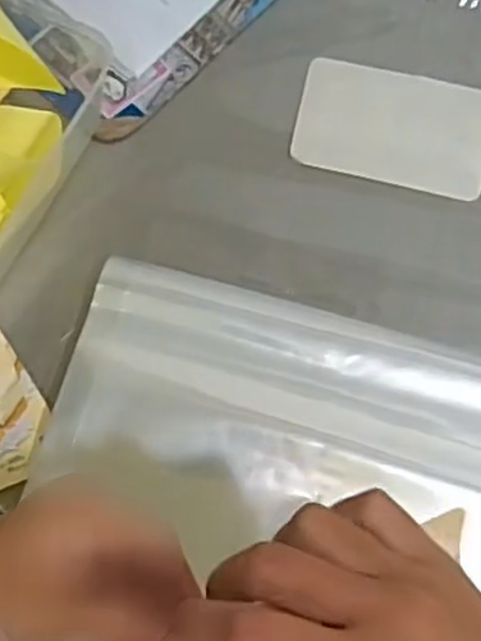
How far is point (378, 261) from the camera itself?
543 mm

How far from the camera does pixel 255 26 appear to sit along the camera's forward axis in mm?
583

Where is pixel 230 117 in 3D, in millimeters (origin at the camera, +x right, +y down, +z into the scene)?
(-8, -138, 563)

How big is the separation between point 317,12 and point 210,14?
0.08 meters

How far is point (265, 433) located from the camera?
48.1 centimetres

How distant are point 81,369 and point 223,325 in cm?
9.0

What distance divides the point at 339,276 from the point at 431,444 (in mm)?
123

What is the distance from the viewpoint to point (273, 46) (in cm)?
58.1

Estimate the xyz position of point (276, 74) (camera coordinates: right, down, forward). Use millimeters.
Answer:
(24, -170, 576)

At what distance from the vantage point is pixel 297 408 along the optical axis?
485 millimetres

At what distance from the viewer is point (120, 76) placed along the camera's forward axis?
558 mm

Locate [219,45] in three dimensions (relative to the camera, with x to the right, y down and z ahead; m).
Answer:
(-0.016, -0.191, 0.576)

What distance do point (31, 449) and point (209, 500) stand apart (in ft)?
0.37

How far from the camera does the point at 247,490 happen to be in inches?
18.50

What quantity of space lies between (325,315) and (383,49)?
0.20m

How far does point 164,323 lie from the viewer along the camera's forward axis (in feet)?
1.62

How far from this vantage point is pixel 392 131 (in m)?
0.57
